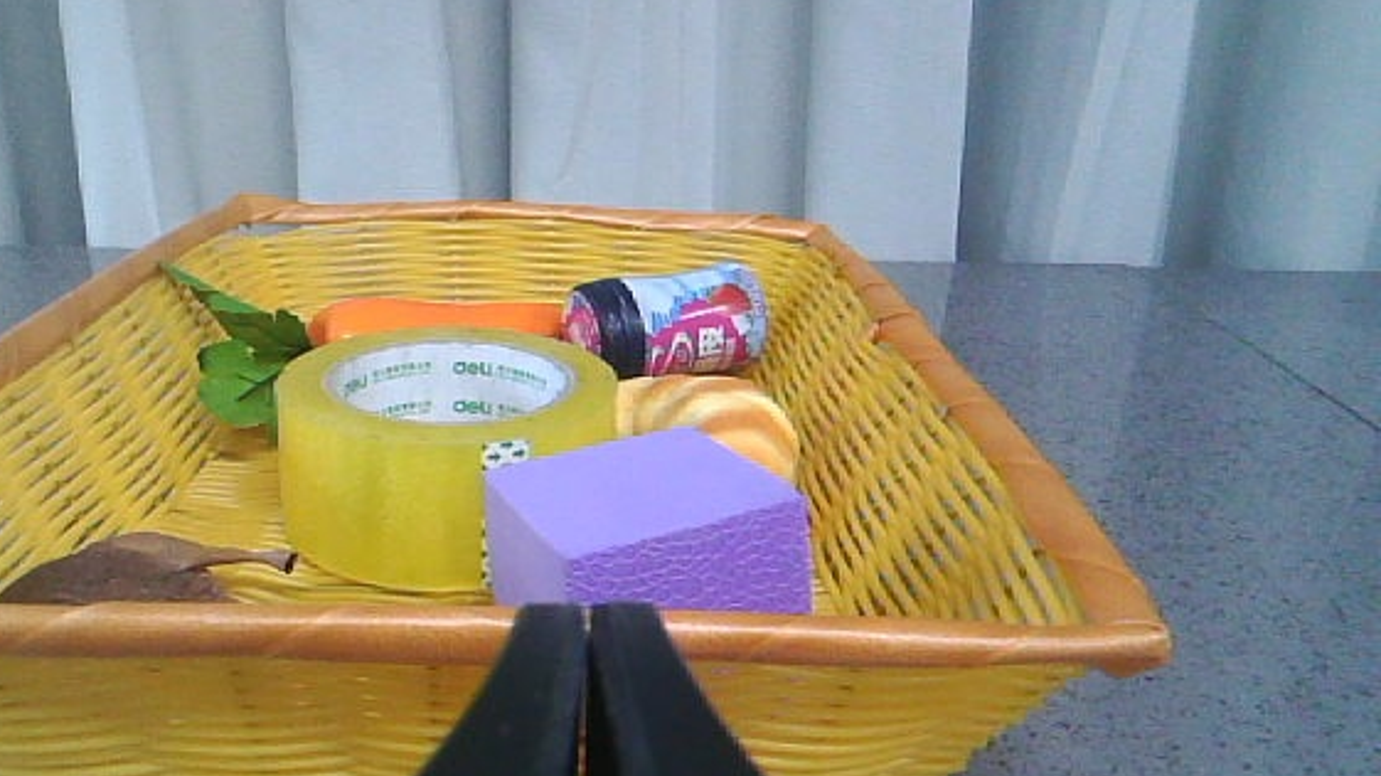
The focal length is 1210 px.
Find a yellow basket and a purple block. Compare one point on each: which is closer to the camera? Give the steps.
Yellow basket: at (422, 631), depth ≈ 21.0 cm
Purple block: at (651, 528), depth ≈ 25.6 cm
Comparison: 21.0 < 25.6
Answer: yellow basket
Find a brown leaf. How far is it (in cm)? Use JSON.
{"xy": [124, 570], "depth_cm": 29.2}
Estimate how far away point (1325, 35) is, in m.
0.682
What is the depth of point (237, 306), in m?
0.445
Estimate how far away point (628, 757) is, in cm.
8.4
